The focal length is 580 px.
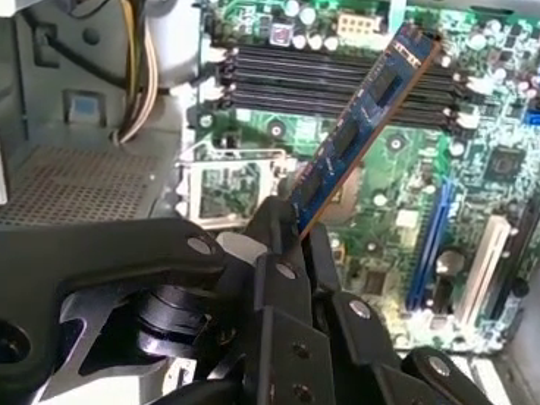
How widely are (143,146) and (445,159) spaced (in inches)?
7.38

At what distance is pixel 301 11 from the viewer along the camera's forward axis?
32.4 cm

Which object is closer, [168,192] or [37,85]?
[168,192]

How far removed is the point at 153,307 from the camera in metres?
0.103

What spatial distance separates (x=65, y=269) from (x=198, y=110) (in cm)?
28.1

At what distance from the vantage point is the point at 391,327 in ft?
1.423

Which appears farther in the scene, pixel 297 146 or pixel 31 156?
pixel 297 146

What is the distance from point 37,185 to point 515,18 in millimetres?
274

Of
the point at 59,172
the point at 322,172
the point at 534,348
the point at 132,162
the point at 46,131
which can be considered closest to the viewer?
the point at 322,172

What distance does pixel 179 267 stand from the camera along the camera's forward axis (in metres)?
0.100

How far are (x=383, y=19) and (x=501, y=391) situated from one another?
277 mm

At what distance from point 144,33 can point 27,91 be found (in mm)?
86

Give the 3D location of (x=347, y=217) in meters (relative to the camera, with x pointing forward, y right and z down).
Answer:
(0.389, 0.051, 0.011)

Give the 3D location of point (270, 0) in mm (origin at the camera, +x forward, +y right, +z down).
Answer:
(329, 0, -110)

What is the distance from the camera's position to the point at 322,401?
0.080m

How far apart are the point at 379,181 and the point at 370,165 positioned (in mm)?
13

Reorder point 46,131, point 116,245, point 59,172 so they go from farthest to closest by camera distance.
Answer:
point 46,131
point 59,172
point 116,245

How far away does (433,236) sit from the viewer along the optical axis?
1.280 feet

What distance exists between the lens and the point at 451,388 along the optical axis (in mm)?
108

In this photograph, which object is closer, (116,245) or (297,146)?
(116,245)

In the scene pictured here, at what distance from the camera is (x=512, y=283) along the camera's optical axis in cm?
41.0

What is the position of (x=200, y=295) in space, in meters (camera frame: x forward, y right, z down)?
(0.105, -0.013, 0.017)

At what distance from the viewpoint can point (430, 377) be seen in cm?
10.9
